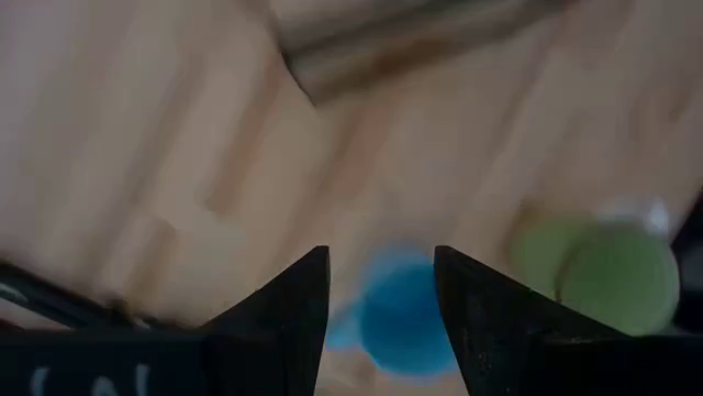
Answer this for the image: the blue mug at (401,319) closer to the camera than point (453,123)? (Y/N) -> Y
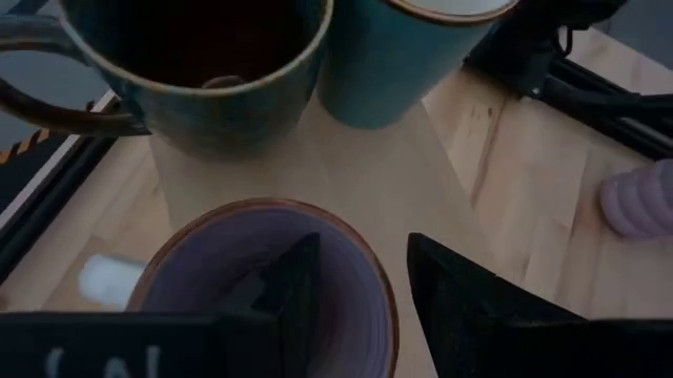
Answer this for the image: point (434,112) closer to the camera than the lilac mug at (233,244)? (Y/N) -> N
